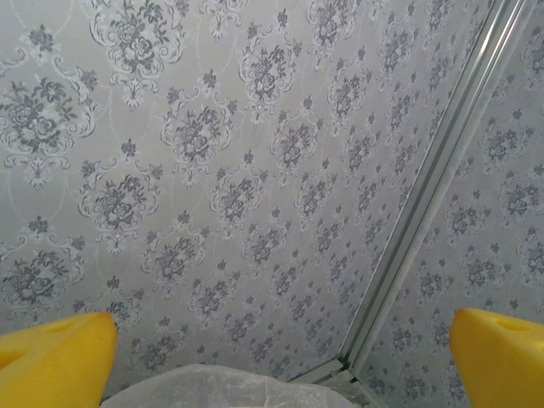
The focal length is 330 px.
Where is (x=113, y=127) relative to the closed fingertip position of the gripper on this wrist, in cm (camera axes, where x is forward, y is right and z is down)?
(15.6, -12.3, -9.2)

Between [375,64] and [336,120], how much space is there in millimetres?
80

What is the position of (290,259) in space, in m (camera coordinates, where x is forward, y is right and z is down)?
(0.457, 0.019, 0.075)

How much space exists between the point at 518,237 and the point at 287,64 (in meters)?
0.43

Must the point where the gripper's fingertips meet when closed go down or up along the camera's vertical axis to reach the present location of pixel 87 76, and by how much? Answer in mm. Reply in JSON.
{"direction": "up", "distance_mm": 122}

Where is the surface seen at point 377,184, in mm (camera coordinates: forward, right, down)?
(507, 155, -30)

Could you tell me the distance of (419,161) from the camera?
55.2 centimetres

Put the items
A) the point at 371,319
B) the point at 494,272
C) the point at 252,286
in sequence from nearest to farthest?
the point at 252,286, the point at 494,272, the point at 371,319

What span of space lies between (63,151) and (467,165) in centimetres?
55.4

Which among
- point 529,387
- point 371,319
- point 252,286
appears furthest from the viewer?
point 371,319

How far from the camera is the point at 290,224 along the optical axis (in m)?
0.42

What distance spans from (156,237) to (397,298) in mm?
497

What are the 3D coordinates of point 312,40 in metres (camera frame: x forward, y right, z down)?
(0.321, 0.035, -0.159)

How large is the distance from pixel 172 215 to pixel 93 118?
110 millimetres

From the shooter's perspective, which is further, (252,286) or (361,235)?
(361,235)

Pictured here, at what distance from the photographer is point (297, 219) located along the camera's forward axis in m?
0.43

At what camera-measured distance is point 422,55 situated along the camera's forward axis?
434mm

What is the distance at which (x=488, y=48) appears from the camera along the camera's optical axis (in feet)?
1.60

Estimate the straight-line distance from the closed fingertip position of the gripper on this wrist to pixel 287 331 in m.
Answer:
0.48

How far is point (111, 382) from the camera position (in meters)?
0.36

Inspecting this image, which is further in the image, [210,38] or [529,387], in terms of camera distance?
[210,38]

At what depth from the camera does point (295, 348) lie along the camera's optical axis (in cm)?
57.9

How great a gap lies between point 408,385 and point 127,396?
2.011ft

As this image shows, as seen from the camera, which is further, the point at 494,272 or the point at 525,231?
the point at 494,272

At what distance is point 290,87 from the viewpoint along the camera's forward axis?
33.0 cm

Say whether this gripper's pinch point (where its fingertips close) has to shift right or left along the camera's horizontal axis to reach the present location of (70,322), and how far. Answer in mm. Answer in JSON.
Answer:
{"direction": "left", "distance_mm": 52}

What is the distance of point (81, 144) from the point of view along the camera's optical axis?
240 mm
